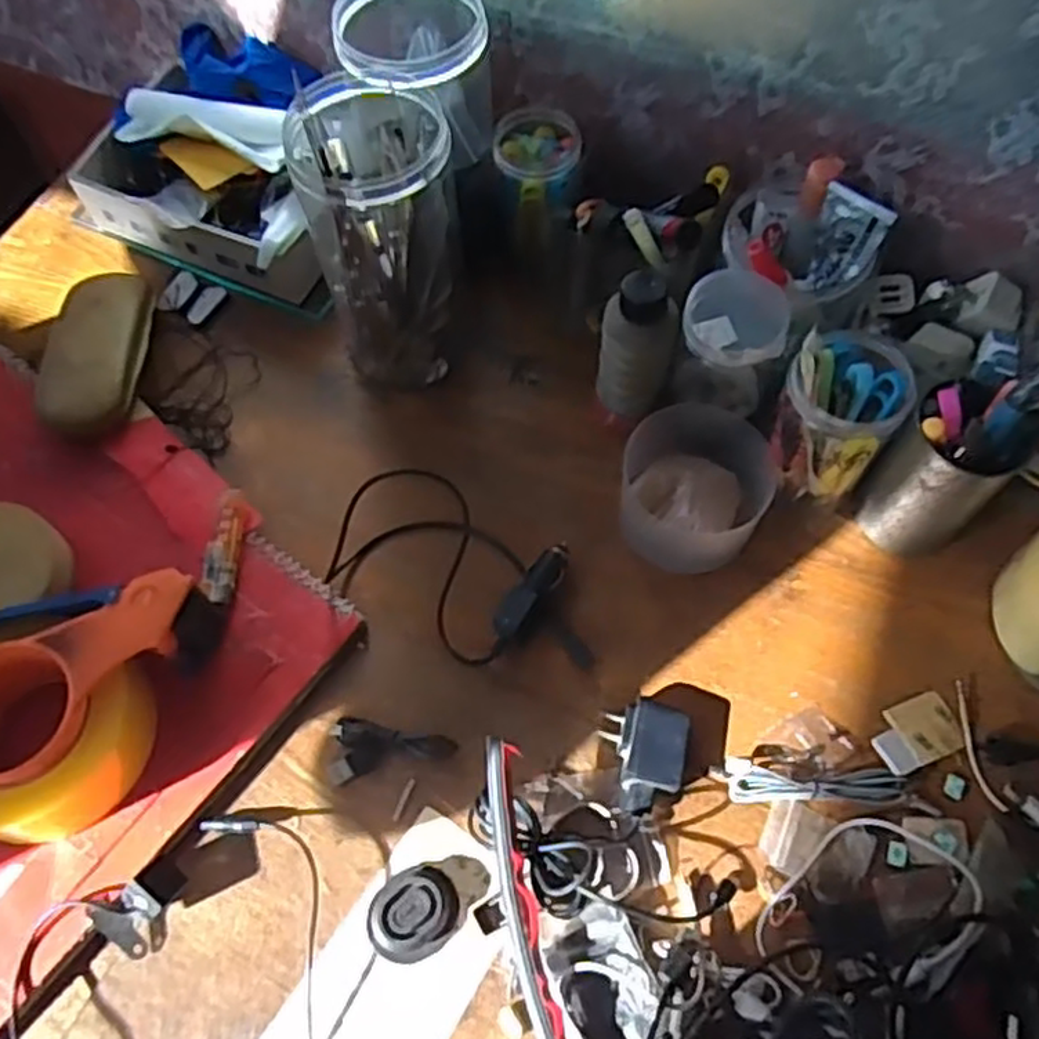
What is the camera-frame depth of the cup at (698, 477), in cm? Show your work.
Edges: (697, 403), (697, 574)
Physical size across the line of sight ≈ 11.5 cm
Size in pixels = 574 - 403 = 171 px
Focal length ≈ 870 px
Distance from the camera = focal length · physical size / size in pixels = 870 · 11.5 / 171 = 58.5 cm
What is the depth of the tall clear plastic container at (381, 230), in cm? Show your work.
Edges: (361, 80), (389, 387)
Physical size across the line of sight ≈ 21.4 cm
Size in pixels = √((389 - 361)² + (387 - 80)²) = 308 px
Distance from the camera = focal length · physical size / size in pixels = 870 · 21.4 / 308 = 60.4 cm
